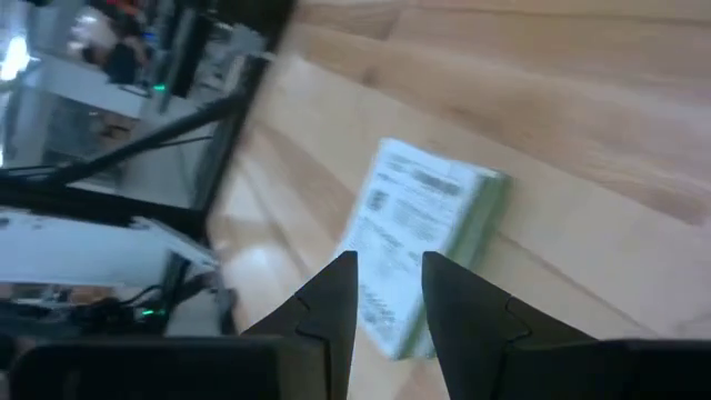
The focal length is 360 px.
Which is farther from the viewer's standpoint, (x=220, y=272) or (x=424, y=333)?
(x=220, y=272)

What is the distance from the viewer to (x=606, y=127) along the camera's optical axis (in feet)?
0.567

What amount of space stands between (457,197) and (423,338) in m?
0.082

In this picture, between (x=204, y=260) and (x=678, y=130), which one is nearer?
(x=678, y=130)

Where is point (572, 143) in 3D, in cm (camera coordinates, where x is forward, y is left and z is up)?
(18.4, -11.0, 3.0)

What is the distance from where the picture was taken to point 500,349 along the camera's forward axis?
6.0 cm

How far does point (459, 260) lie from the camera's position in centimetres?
19.8

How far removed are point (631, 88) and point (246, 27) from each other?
20.56 inches

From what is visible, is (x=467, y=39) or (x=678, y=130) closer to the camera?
(x=678, y=130)

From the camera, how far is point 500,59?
0.228m

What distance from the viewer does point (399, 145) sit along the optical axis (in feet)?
0.768

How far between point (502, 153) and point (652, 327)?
11.0 cm

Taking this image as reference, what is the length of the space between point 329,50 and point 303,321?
401mm

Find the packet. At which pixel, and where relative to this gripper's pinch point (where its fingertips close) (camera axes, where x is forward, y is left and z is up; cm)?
(428, 238), offset (9.0, -2.9, -0.1)

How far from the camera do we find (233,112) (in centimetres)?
57.6

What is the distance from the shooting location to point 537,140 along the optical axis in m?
0.199

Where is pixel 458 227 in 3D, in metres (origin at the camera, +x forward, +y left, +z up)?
(0.188, -0.052, -0.013)

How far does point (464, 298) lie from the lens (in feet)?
0.247
